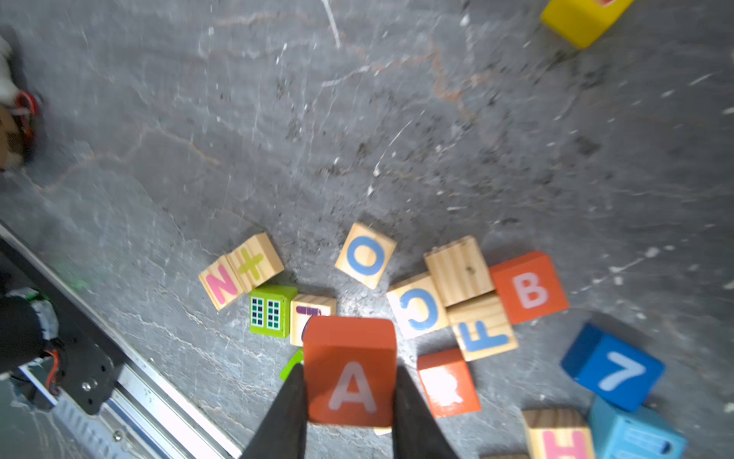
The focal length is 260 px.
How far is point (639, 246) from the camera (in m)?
0.138
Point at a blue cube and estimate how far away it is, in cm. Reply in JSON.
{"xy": [628, 434], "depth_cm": 13.1}
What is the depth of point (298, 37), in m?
0.174
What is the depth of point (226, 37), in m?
0.187
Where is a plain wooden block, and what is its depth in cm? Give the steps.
Position in the image: (457, 266)
Edges: (448, 244), (469, 298)
Size in the image = sqrt((469 - 448)**2 + (298 - 244)**2) = 58 px
True size ~ 3.2 cm
Distance = focal length * true size / size in the image = 260 * 3.2 / 58 = 14.3 cm
